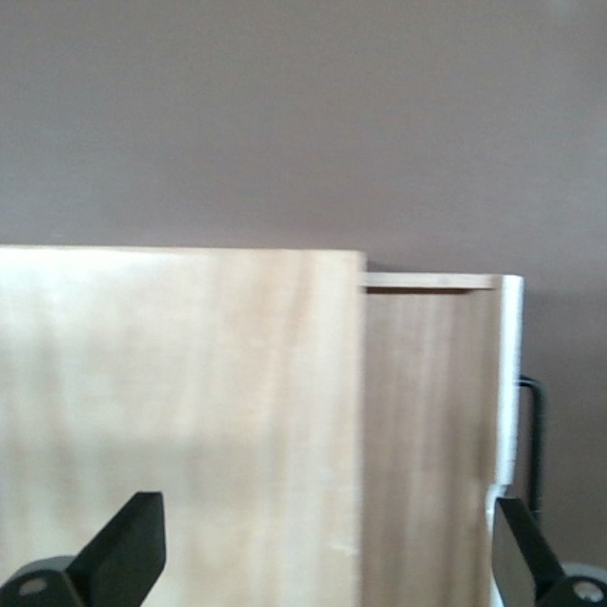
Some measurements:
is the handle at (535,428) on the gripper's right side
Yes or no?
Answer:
yes
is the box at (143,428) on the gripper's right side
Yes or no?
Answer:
no
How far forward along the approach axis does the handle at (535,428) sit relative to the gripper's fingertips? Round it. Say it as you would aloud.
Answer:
thirty-nine centimetres
